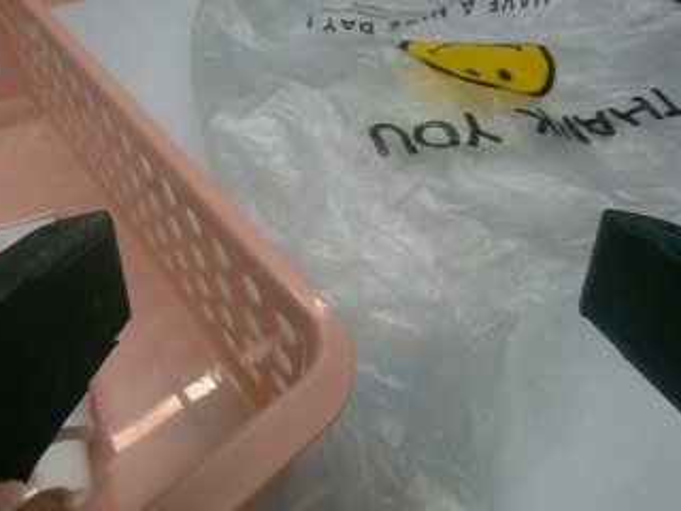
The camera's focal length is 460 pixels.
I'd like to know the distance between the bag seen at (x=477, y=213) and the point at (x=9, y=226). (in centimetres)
22.4
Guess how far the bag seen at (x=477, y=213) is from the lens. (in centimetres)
24.4
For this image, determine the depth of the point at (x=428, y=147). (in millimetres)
269
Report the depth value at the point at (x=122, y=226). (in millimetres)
213
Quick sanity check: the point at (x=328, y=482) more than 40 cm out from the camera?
No
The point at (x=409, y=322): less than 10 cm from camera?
No
